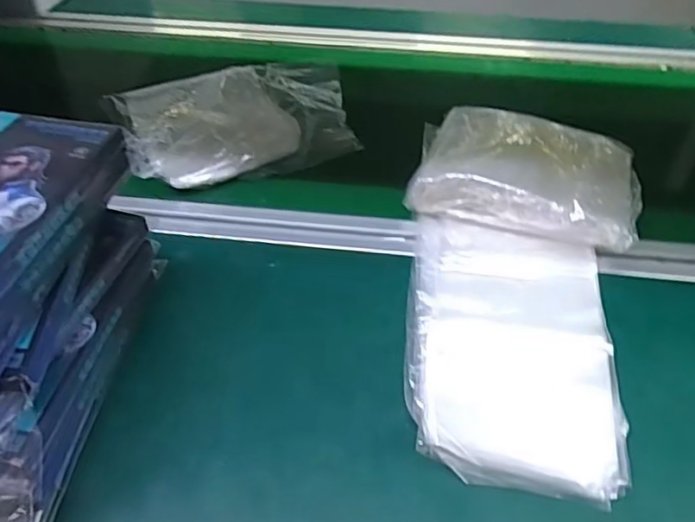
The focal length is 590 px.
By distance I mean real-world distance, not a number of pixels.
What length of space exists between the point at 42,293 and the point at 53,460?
0.09 meters

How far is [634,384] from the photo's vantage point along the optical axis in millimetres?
384

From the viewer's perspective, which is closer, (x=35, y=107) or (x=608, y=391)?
(x=608, y=391)

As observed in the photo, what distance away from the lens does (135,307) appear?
16.52 inches

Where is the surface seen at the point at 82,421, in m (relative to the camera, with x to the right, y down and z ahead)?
(-0.155, 0.093, 0.345)

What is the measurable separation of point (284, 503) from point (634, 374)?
240 mm

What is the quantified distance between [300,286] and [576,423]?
0.22 meters

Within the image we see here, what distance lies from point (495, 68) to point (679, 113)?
0.26m

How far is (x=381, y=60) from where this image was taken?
2.192 feet

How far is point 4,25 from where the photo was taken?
0.74 meters

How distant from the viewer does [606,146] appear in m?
0.52

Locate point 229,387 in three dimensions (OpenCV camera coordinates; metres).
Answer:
(-0.078, 0.084, 0.392)

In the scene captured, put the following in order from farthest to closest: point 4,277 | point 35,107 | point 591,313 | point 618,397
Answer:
1. point 35,107
2. point 591,313
3. point 618,397
4. point 4,277

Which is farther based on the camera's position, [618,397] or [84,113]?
[84,113]

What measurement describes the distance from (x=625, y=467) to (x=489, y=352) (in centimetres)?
10.4

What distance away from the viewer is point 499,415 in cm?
36.9

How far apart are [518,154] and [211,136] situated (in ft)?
0.85

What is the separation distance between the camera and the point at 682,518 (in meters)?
0.33

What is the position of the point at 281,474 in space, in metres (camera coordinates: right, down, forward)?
(-0.039, 0.127, 0.351)

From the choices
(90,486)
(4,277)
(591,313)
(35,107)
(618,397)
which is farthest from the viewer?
(35,107)

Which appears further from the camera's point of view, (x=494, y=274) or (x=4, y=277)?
(x=494, y=274)

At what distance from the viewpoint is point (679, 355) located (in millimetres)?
406

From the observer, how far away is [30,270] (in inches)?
11.84
